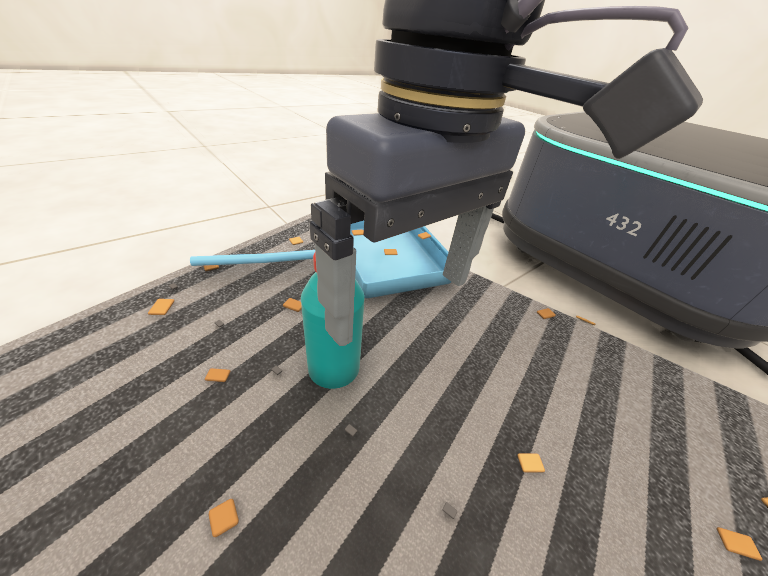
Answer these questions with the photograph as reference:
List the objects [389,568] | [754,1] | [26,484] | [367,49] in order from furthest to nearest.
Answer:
[367,49], [754,1], [26,484], [389,568]

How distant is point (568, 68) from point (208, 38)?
231.4 centimetres

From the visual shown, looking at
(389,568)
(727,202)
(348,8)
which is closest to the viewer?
(389,568)

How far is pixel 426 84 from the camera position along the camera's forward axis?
130 mm

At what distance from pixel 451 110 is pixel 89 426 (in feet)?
1.436

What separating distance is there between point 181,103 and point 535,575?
6.279ft

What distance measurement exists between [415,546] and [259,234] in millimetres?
579

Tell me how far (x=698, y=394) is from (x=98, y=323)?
0.815 meters

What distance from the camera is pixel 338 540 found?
0.270m

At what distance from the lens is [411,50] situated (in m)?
0.126

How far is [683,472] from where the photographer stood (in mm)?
343

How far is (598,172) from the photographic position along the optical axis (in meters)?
0.476

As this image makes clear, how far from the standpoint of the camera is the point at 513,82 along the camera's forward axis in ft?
0.424

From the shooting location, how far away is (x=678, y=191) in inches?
16.32

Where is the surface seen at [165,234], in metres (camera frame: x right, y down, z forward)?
(-0.429, -0.105, 0.619)

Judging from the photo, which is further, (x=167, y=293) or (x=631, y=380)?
(x=167, y=293)

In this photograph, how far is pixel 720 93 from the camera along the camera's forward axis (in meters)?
1.498

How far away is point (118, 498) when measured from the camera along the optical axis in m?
0.279

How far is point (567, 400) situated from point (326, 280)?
0.375 meters

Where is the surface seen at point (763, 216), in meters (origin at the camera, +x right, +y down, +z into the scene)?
(0.440, -0.083, 0.366)

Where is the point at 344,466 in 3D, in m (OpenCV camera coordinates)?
(-0.040, 0.179, 0.316)

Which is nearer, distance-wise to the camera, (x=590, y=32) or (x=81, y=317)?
(x=81, y=317)
